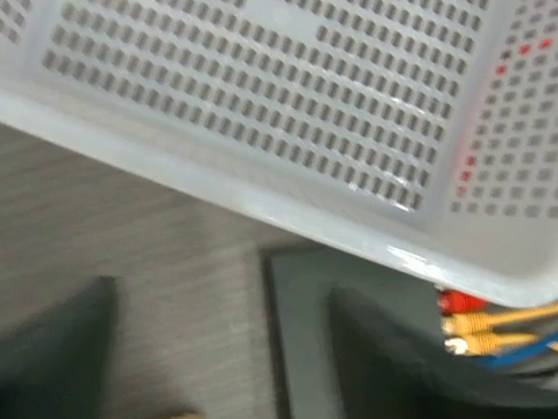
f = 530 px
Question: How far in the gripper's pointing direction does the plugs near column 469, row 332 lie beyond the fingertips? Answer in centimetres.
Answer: Close to 7.4 centimetres.

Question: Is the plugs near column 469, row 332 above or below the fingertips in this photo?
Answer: The plugs near column 469, row 332 appears below the fingertips in the photo.

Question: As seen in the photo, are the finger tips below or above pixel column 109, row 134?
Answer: The finger tips appear below pixel column 109, row 134 in the photo.

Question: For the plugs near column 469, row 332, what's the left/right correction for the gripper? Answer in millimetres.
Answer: Roughly 151 millimetres to the right.

